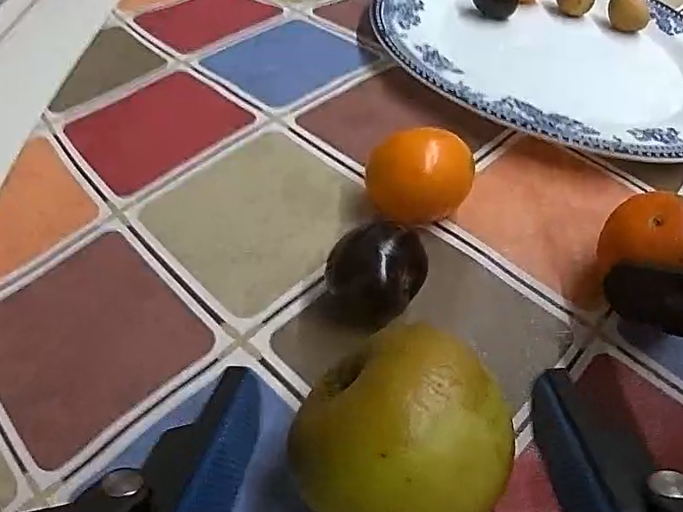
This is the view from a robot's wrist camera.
**Rebuilding this photo as paper cutout layers, should the dark plum at 376,266 be placed behind the green apple at 401,435?**
Yes.

**If this were one lens of a stereo pair, which would show the larger disparity between left and right images: the orange at 419,174 or the green apple at 401,435?**
The green apple.

